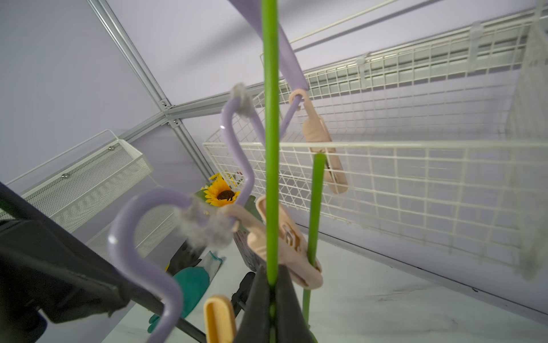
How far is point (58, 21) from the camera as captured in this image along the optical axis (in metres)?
0.459

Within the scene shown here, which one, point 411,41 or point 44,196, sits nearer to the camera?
point 411,41

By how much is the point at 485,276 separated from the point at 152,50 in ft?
2.741

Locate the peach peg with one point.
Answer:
(285,240)

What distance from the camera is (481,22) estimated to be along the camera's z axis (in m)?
0.168

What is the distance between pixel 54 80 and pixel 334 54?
2.111ft

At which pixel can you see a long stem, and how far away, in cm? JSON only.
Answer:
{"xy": [270, 148], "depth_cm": 6.4}

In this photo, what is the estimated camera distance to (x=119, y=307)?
103 millimetres

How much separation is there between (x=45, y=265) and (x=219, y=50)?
0.367 meters

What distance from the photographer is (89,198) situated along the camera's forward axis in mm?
418

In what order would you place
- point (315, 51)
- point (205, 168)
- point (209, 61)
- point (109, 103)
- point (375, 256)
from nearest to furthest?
1. point (315, 51)
2. point (209, 61)
3. point (375, 256)
4. point (109, 103)
5. point (205, 168)

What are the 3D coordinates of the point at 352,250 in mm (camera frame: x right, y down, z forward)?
(202, 190, 470)

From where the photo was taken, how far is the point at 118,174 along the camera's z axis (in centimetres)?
44.9

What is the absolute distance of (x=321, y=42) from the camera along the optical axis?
0.253m

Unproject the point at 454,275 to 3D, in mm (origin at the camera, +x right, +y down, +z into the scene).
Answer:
(343, 189, 358)

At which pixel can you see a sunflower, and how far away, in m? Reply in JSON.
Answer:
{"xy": [221, 192], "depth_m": 0.375}

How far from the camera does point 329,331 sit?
366mm

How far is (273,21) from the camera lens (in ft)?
0.179

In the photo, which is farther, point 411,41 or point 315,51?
point 315,51

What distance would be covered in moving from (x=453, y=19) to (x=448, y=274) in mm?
407
